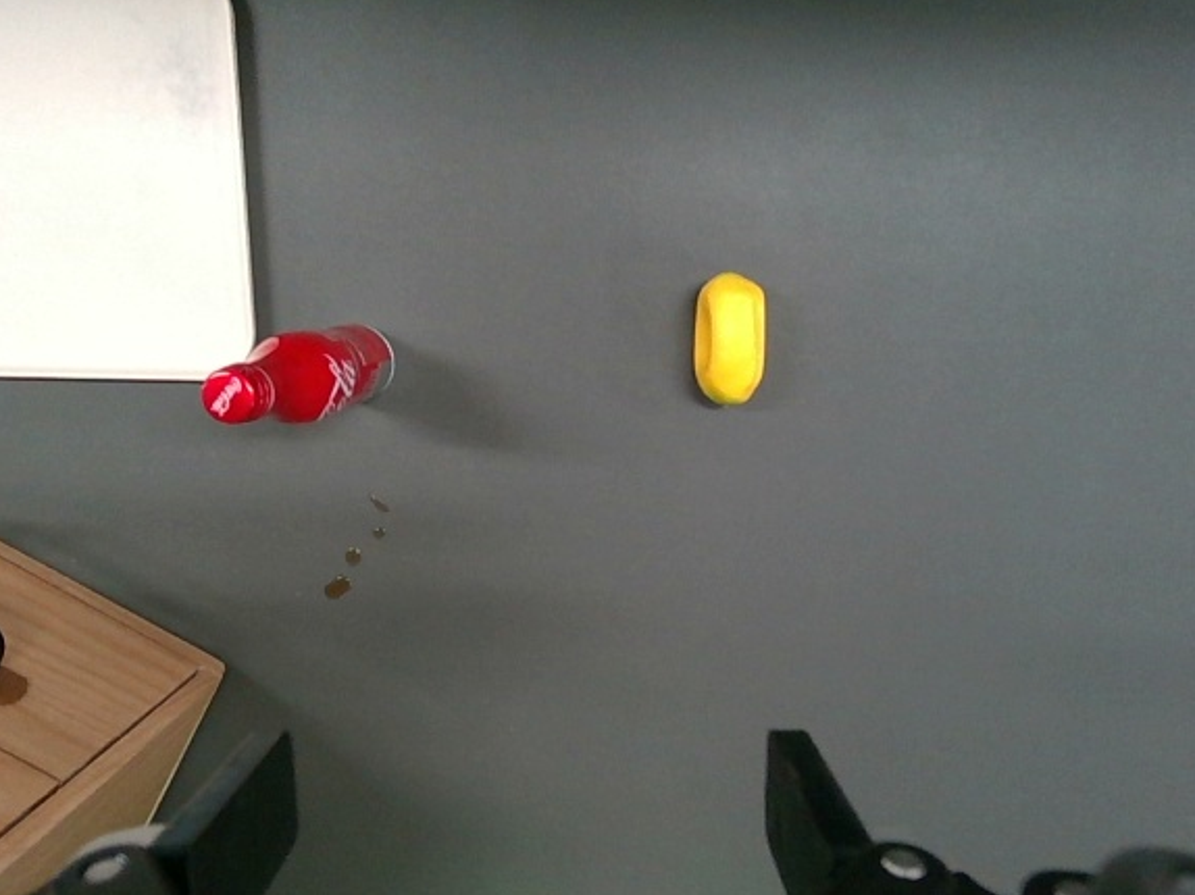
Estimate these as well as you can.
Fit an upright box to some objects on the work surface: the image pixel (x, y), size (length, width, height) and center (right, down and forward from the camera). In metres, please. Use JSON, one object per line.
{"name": "red coca-cola bottle", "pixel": [307, 375], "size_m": [0.047, 0.044, 0.183], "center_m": [-0.156, -0.045, 0.458]}
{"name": "yellow plastic object", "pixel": [731, 309], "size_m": [0.077, 0.041, 0.046], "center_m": [0.083, -0.070, 0.519]}

